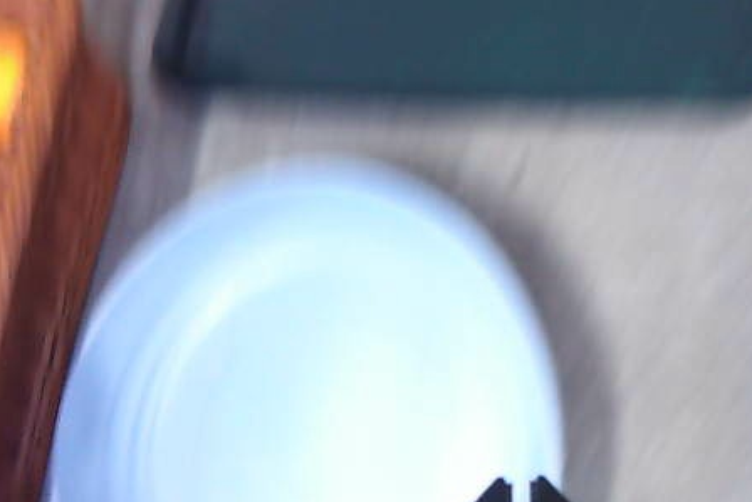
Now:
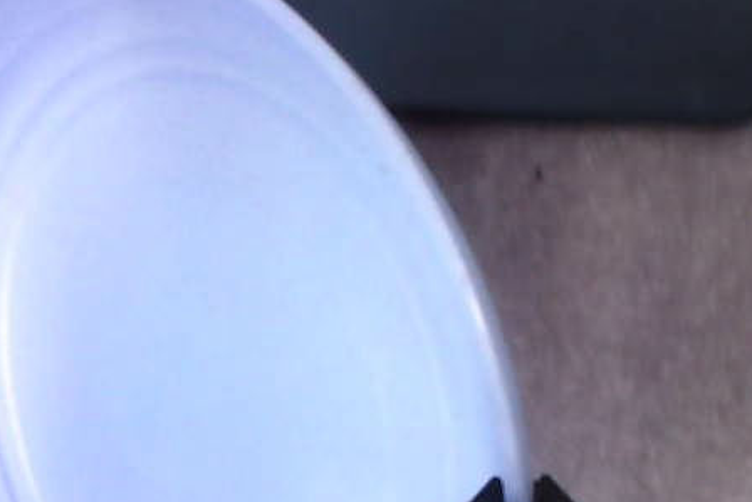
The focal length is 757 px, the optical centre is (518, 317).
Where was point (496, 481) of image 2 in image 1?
on the gripper
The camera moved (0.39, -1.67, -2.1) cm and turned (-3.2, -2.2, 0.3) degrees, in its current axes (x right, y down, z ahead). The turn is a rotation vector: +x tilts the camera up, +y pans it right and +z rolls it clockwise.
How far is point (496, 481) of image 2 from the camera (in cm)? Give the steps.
Same point in image 1: it moves with the camera, so can't triangulate
Depth: about 12.2 cm
